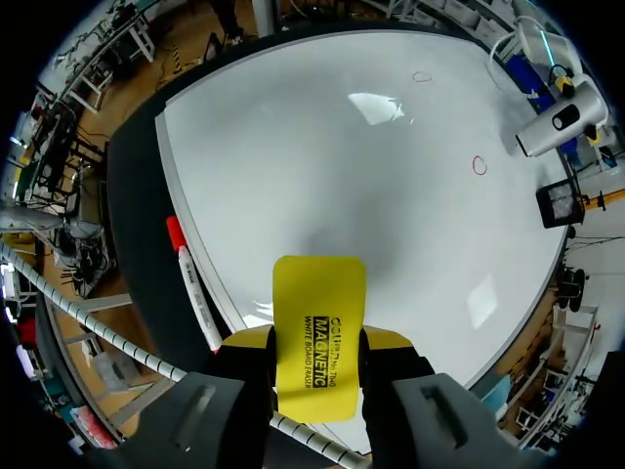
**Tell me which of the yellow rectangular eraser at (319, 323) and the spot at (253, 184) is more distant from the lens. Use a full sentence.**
Comparing the yellow rectangular eraser at (319, 323) with the spot at (253, 184), the object at greater depth is the spot at (253, 184).

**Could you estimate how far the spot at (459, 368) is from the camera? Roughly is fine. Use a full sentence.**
From where the picture was taken, the spot at (459, 368) is about 18 centimeters away.

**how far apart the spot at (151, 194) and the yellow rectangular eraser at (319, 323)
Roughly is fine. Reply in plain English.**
Straight-line distance, the spot at (151, 194) to the yellow rectangular eraser at (319, 323): 24 centimeters.

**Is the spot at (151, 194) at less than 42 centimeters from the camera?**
Yes.

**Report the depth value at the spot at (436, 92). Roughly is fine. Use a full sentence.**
The z-distance from the camera to the spot at (436, 92) is 21 centimeters.

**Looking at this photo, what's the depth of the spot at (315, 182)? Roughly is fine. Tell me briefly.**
The scene depth at the spot at (315, 182) is 19 centimeters.

